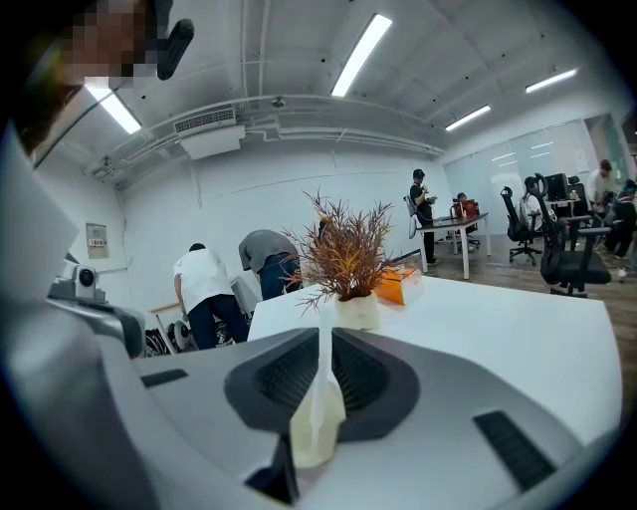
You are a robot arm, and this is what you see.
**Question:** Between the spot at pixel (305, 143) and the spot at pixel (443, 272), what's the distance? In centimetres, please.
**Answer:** 356

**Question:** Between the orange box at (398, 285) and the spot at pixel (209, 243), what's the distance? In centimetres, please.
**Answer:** 281

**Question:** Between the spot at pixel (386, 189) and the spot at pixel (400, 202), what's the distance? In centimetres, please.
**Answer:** 53

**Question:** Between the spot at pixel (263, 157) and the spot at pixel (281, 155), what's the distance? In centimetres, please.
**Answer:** 34

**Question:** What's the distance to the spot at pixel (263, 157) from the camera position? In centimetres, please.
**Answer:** 239

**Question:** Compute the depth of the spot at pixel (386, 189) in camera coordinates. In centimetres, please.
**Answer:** 328

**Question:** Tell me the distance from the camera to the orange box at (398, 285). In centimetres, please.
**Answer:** 33

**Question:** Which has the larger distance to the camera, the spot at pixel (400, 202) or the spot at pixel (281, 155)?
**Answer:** spot at pixel (400, 202)

